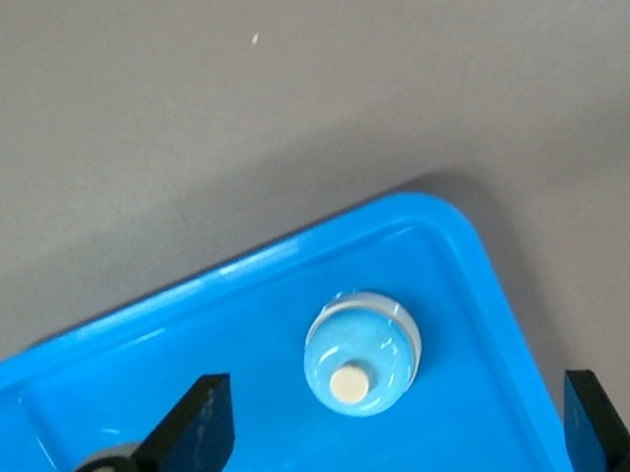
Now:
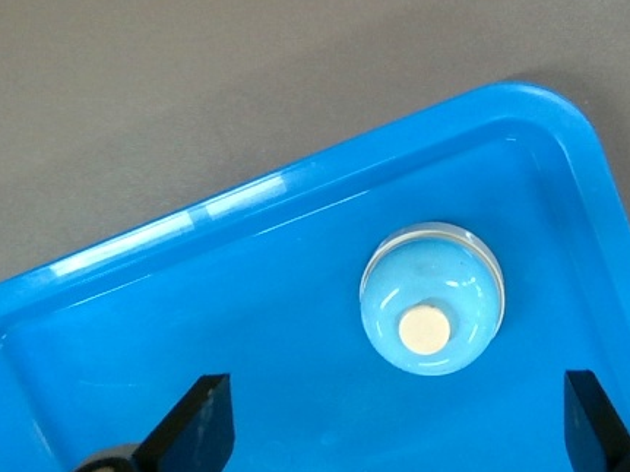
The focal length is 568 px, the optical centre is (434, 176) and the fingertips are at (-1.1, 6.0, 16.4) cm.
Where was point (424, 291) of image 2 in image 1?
[349, 353]
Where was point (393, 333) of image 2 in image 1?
[326, 386]
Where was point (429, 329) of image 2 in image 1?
[352, 383]
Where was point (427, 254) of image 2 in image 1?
[352, 324]
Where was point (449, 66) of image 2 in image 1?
[369, 170]
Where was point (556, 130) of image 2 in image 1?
[447, 231]
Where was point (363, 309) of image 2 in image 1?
[305, 365]
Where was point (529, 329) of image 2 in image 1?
[439, 379]
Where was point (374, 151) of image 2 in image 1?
[307, 247]
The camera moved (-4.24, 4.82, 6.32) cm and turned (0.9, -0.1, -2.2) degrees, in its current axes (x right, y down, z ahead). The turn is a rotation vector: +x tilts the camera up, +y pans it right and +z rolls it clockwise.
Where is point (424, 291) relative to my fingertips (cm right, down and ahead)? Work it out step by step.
Same point in image 1: (349, 353)
Lens distortion: small
Corrected for the turn = (349, 353) rotated by (-0.9, 0.1, 2.2) degrees = (343, 359)
Parallax in x = 343 - 424 = -81 px
Pixels from centre = 343 - 434 = -91 px
Depth = (focal length × move right - pixels from centre × move ahead) / parallax = (568 × (-4.24) - (-91) × 6.32) / (-81) = (-2408.32 - (-575.12)) / (-81) = -1833.2 / (-81) = 22.6 cm
Right of the camera = (x - centre x) × depth / focal length = (424 - 434) × 22.6 / 568 = -0.4 cm
Down from the camera = (y - centre y) × depth / focal length = (291 - 176) × 22.6 / 568 = 4.6 cm
From the fingertips = (right, down, depth) - fingertips = (-0.4, 4.6, 22.6) - (-1.1, 6.0, 16.4) = (0.7, -1.4, 6.2) cm
Between the fingers? no
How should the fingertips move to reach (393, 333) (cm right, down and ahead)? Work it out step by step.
Same point in image 1: (326, 386)
Lens distortion: small
Corrected for the turn = (326, 386) rotated by (-0.9, 0.1, 2.2) degrees = (318, 392)
Parallax in x = 318 - 393 = -75 px
Pixels from centre = 318 - 434 = -116 px
Depth = (focal length × move right - pixels from centre × move ahead) / parallax = (568 × (-4.24) - (-116) × 6.32) / (-75) = (-2408.32 - (-733.12)) / (-75) = -1675.2 / (-75) = 22.3 cm
Right of the camera = (x - centre x) × depth / focal length = (393 - 434) × 22.3 / 568 = -1.6 cm
Down from the camera = (y - centre y) × depth / focal length = (333 - 176) × 22.3 / 568 = 6.2 cm
From the fingertips = (right, down, depth) - fingertips = (-1.6, 6.2, 22.3) - (-1.1, 6.0, 16.4) = (-0.5, 0.2, 5.9) cm
Between the fingers? no
